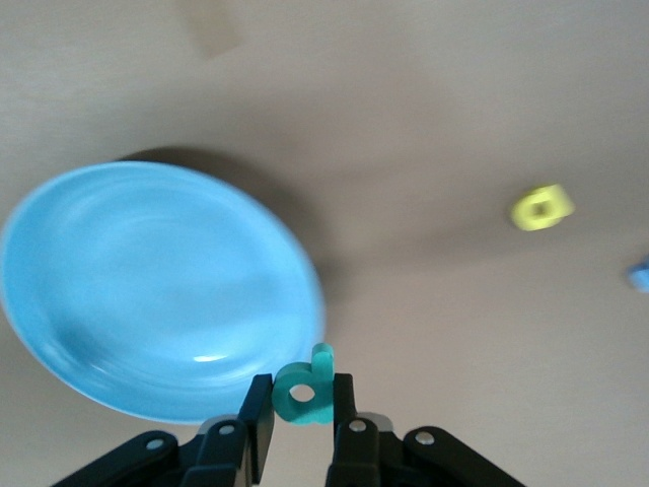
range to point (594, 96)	21.2 centimetres
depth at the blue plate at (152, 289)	26.4 centimetres
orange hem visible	NO
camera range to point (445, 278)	26.4 centimetres
